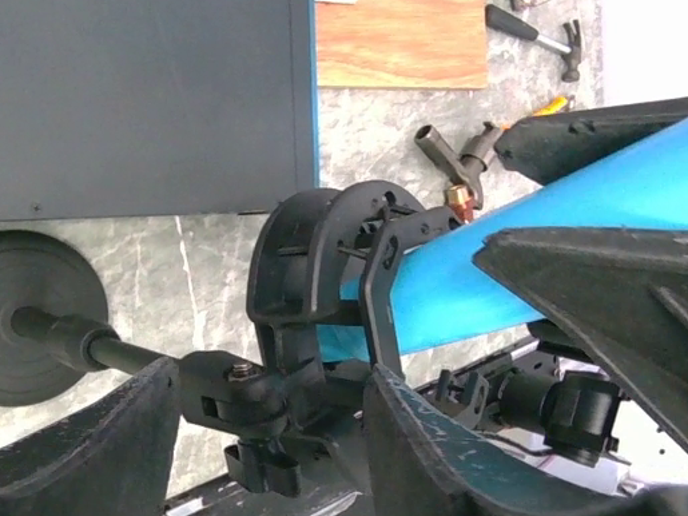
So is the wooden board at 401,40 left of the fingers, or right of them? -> Right
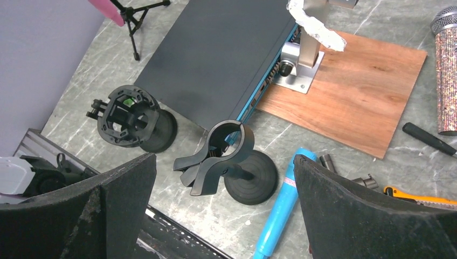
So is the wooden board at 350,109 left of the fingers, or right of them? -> Right
